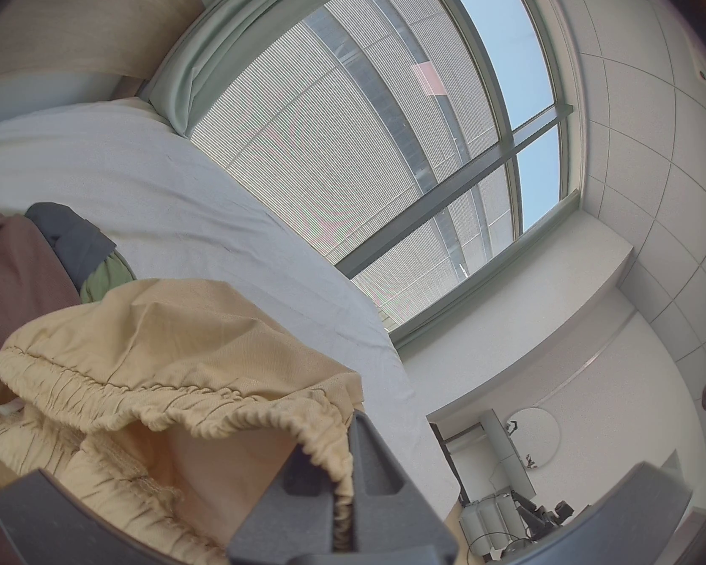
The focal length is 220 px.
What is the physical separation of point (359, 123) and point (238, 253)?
1.003 metres

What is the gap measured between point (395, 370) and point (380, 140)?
1.315 meters

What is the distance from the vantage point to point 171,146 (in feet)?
1.843

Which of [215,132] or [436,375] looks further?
[436,375]

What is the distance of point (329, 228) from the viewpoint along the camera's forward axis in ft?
4.721

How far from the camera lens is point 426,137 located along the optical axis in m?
1.243

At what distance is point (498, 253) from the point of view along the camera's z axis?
2.071 m

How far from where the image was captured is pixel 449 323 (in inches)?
80.49

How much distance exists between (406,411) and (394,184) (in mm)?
1330

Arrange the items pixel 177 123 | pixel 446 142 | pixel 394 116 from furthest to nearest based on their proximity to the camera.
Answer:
pixel 446 142 → pixel 394 116 → pixel 177 123

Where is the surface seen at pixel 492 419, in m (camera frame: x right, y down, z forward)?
(1.351, 1.261, 1.647)

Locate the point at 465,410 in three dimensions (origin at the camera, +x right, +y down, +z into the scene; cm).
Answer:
(128.4, 139.4, 206.7)

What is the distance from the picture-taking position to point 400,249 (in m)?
1.633

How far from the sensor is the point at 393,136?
117.7 centimetres

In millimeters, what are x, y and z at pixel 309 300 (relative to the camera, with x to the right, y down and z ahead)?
(-159, 63, 793)

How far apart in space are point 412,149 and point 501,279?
4.987 feet

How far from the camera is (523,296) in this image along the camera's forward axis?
1778 millimetres

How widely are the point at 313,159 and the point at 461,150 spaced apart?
1.067 m

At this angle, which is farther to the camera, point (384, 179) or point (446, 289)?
point (446, 289)

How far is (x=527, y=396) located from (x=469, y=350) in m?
1.020

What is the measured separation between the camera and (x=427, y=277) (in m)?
1.930

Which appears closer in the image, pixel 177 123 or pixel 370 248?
pixel 177 123

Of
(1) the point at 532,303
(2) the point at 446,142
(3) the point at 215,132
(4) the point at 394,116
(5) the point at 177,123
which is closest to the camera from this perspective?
(5) the point at 177,123
